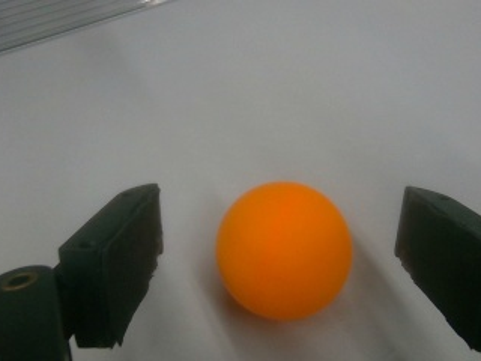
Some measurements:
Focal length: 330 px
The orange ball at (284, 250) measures 0.038 metres across.
